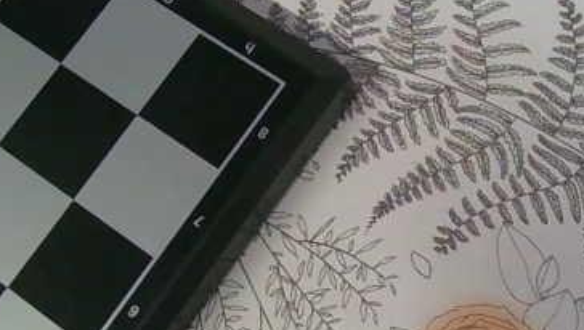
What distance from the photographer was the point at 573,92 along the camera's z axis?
0.684ft

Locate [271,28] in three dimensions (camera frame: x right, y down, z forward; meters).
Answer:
(-0.005, -0.041, 0.220)

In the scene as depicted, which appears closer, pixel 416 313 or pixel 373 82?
pixel 416 313

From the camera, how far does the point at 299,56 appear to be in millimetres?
214

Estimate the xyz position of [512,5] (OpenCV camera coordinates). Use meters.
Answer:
(0.072, -0.052, 0.222)

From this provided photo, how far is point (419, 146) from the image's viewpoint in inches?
8.45

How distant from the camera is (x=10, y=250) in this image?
216mm

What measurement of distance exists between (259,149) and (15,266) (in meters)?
0.079

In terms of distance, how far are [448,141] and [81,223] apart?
11.3 cm

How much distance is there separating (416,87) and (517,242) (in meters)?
0.059

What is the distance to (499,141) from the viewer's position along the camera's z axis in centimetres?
20.9

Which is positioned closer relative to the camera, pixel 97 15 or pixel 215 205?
pixel 215 205

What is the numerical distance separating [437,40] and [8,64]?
0.444 ft

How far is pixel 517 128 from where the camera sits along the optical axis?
8.24 inches

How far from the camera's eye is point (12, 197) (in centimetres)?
22.1

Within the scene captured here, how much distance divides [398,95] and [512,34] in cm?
4.2

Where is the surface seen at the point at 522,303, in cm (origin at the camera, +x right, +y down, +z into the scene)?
(6.8, 4.0, 19.3)

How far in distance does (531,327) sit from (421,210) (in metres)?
0.048

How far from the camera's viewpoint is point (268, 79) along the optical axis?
0.215 meters

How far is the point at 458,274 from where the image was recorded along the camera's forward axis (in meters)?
0.200
